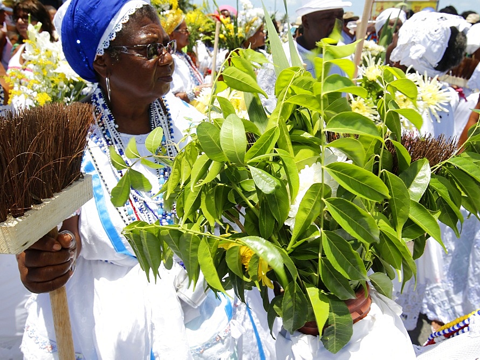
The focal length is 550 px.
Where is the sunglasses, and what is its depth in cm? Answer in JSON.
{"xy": [150, 49], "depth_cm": 115.7}
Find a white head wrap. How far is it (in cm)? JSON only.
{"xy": [426, 40], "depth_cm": 200.0}
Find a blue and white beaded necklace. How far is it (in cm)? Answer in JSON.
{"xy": [112, 138], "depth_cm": 120.5}
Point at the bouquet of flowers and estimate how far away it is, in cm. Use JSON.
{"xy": [314, 191], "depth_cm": 70.7}
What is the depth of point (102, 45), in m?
1.15
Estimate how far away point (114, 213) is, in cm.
112.7
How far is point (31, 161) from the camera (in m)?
0.90
